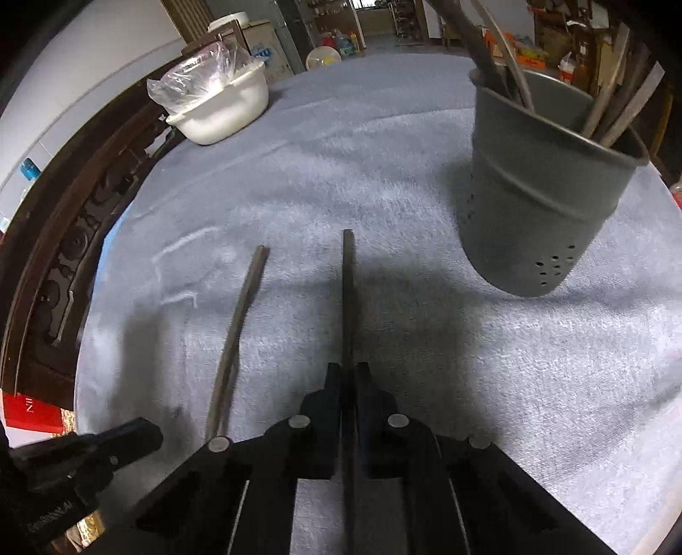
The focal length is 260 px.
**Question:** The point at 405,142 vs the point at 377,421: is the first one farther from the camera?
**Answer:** Yes

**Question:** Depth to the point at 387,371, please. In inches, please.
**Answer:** ~4.8 inches

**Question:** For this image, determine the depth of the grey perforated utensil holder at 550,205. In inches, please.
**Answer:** ~2.5 inches

